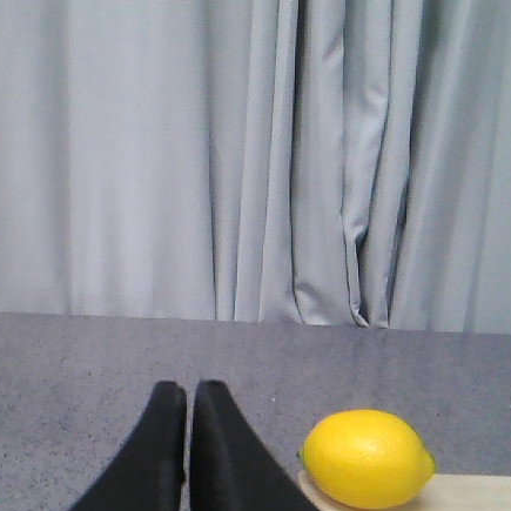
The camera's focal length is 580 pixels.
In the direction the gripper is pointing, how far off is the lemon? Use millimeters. 225
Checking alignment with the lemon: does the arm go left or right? right
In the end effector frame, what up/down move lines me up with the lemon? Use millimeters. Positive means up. -194
